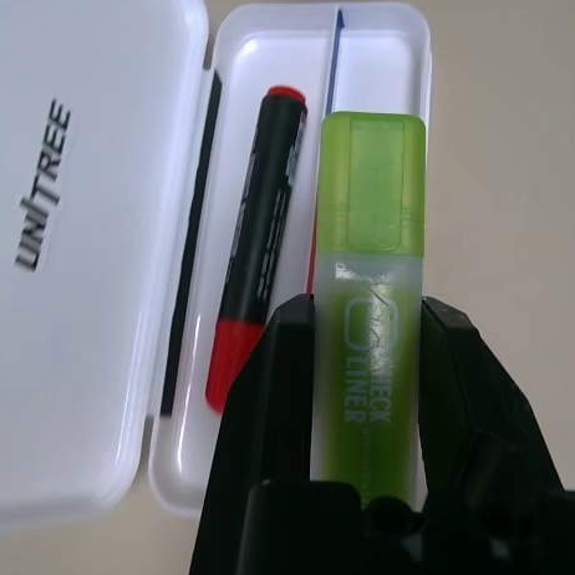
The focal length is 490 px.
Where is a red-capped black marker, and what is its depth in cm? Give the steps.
Pixel: (281, 117)
Endpoints: (233, 245), (278, 254)
Size in the image = √((278 − 233)² + (254 − 245)²) = 46 px
Real size ≈ 1.6 cm
Distance from the camera = focal length × real size ÷ size in the image = 490 × 1.6 ÷ 46 = 17.0 cm
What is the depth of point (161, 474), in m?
0.167
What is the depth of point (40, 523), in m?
0.138
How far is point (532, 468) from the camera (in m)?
0.074
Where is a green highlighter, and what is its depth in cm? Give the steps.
Pixel: (370, 237)
Endpoints: (315, 307), (420, 310)
Size in the image = √((420 − 315)² + (310 − 307)²) = 105 px
Real size ≈ 2.3 cm
Distance from the camera = focal length × real size ÷ size in the image = 490 × 2.3 ÷ 105 = 10.7 cm
